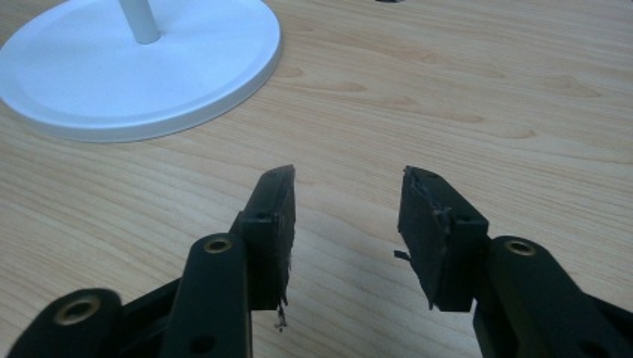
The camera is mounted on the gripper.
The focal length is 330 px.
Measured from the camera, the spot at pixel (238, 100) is 223 millimetres away.
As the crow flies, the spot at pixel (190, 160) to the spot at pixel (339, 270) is 111 millimetres.
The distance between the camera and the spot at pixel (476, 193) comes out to 184 millimetres.
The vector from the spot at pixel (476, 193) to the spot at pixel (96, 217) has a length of 209 millimetres.
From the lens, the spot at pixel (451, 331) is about 140 millimetres away.
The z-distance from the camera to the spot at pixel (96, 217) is 171 millimetres.
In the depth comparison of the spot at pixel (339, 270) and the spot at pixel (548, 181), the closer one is the spot at pixel (339, 270).
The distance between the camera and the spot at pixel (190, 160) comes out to 196 millimetres.
